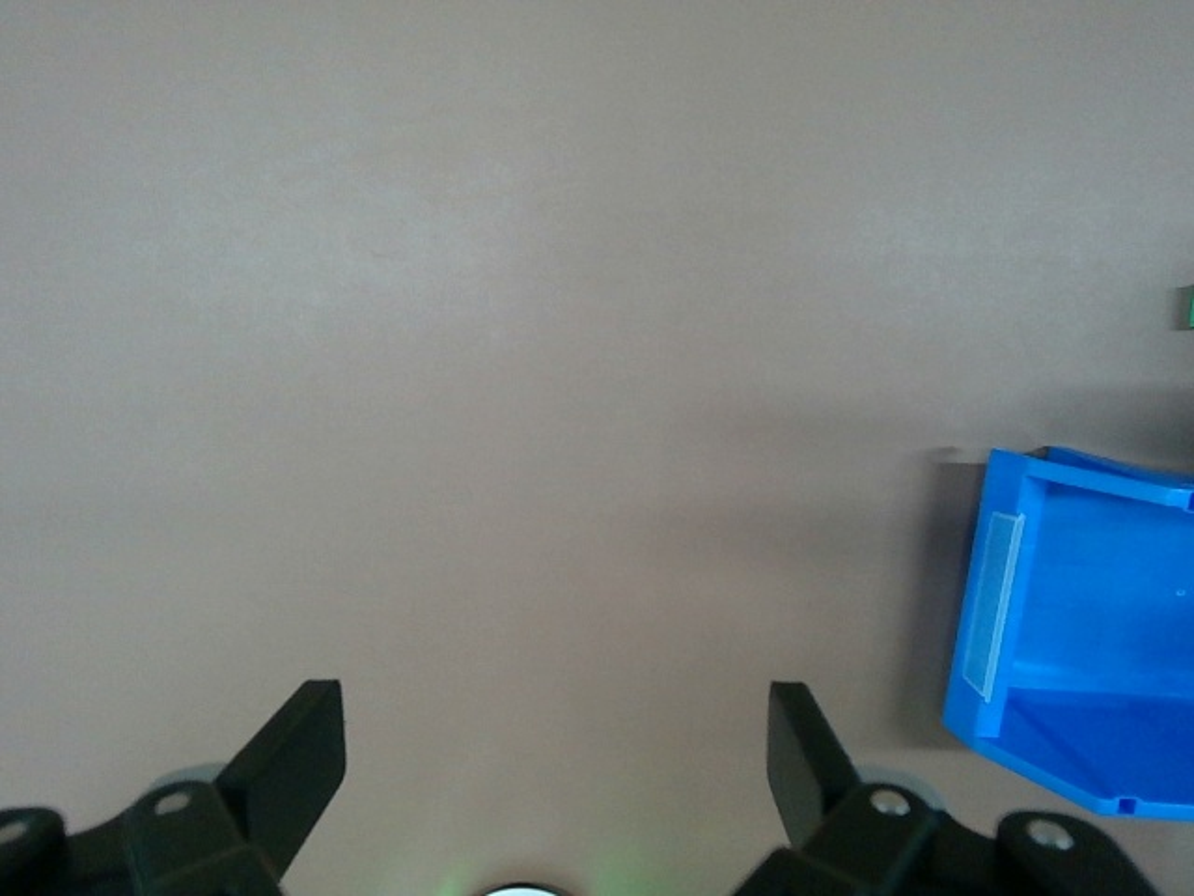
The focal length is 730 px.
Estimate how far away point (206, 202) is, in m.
0.581
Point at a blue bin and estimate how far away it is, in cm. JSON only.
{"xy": [1071, 680], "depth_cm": 64.2}
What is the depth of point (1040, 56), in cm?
55.1
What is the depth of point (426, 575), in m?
0.636
